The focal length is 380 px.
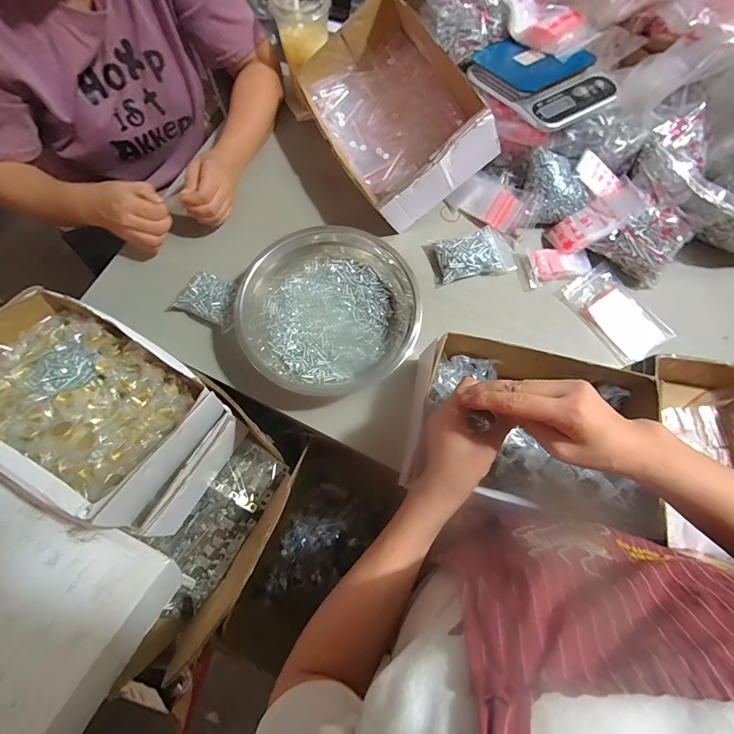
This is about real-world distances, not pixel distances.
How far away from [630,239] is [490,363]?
30.7cm

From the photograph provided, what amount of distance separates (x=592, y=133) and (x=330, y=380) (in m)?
0.548

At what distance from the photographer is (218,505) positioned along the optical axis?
60.9 centimetres

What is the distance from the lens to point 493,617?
21.9 centimetres

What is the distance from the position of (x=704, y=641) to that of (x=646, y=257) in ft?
1.763

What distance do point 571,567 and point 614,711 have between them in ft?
0.351

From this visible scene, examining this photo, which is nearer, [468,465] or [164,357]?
[468,465]

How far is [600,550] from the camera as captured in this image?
0.300 meters

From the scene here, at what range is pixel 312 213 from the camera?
2.122 feet

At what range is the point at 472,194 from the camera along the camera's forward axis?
0.624 metres

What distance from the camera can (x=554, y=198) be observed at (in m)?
0.588

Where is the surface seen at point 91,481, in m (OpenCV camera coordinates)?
(-0.335, 0.139, 0.456)

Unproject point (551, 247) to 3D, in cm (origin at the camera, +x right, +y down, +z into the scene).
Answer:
(30.0, -19.4, 61.0)

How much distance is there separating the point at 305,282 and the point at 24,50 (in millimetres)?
474

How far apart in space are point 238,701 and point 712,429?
55.29 inches

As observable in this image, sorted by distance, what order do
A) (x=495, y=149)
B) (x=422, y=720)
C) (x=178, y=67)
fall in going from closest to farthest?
(x=422, y=720) → (x=495, y=149) → (x=178, y=67)

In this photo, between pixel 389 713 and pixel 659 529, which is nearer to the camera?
pixel 389 713

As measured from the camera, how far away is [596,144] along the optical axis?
58.1 cm

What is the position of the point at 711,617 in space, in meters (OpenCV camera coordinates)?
(0.194, 0.141, 0.212)

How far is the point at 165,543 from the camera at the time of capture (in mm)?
578

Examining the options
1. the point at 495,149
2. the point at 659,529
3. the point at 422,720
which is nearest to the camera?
the point at 422,720

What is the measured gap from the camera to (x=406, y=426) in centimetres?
54.2

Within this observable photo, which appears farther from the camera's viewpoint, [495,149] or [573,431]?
[495,149]
